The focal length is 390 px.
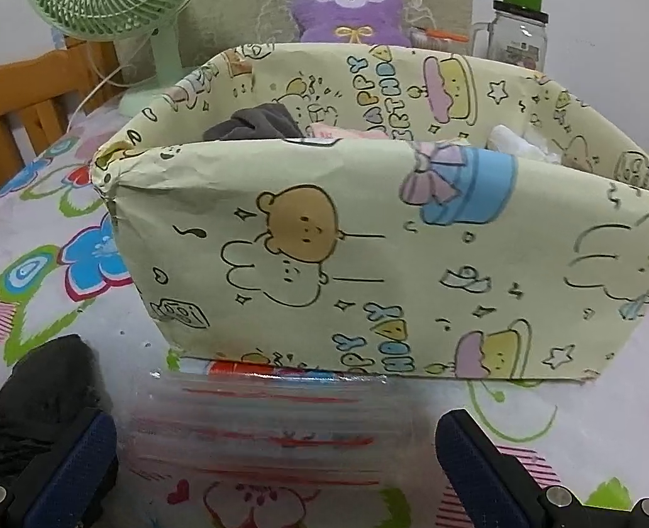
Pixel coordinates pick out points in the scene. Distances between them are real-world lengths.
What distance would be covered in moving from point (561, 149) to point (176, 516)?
0.786ft

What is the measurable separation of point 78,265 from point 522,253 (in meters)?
0.23

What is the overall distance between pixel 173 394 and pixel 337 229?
0.333ft

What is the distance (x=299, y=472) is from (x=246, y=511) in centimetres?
2.4

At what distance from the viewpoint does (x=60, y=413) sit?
0.364 ft

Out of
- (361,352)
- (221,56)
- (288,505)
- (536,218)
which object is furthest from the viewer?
(221,56)

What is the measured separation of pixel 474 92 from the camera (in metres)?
0.20

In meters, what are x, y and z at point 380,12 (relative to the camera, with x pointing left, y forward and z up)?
(-0.076, 0.394, 0.303)

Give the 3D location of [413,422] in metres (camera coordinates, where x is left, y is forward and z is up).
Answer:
(-0.036, 0.138, -0.060)

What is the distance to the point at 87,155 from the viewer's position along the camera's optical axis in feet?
1.11

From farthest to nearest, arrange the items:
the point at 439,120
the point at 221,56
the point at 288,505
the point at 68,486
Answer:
the point at 439,120
the point at 221,56
the point at 288,505
the point at 68,486

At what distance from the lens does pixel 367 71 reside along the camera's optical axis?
0.20m

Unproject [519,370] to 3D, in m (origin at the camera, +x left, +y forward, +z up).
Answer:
(-0.079, 0.138, -0.040)

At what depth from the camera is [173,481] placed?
0.381 feet

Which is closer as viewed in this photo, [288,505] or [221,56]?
[288,505]

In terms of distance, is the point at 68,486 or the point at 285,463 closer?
the point at 68,486

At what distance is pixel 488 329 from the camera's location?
122 mm

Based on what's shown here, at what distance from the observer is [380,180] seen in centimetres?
8.8

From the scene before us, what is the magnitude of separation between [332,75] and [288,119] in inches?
2.40

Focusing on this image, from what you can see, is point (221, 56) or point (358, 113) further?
point (358, 113)

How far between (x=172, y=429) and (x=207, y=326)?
0.05 metres

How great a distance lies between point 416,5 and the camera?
467mm

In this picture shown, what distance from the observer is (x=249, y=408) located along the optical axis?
0.14m
